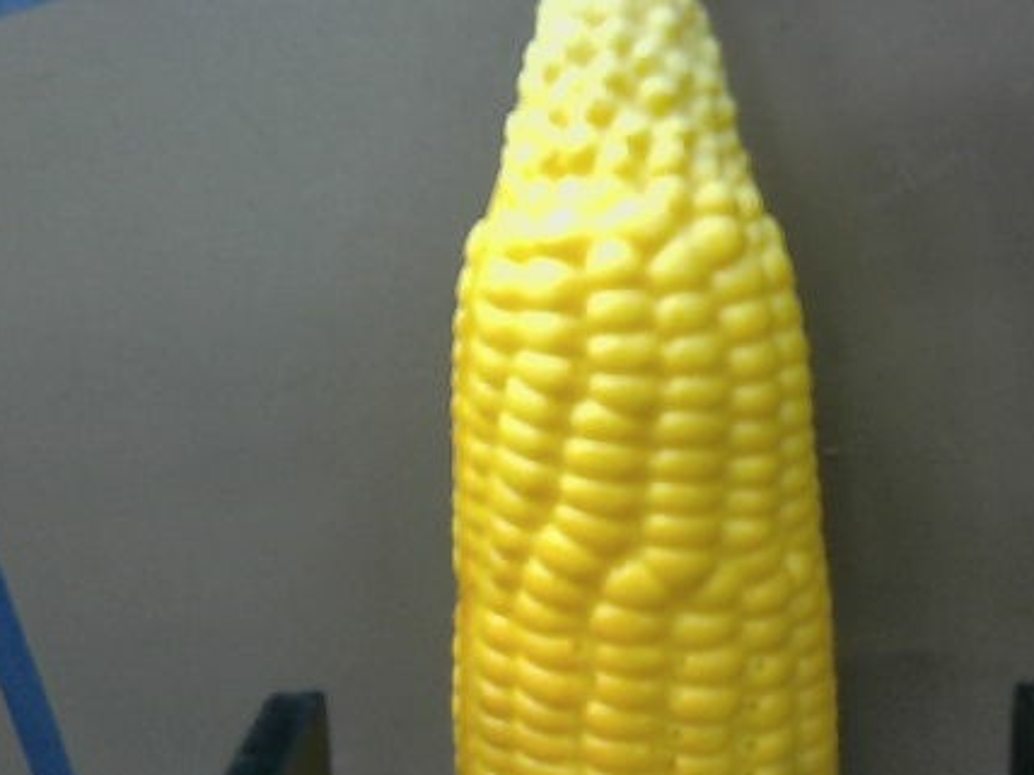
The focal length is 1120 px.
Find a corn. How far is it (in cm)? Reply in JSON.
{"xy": [641, 529], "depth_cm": 11.6}
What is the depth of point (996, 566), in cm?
14.9
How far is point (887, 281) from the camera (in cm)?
14.4
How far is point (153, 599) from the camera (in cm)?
19.1
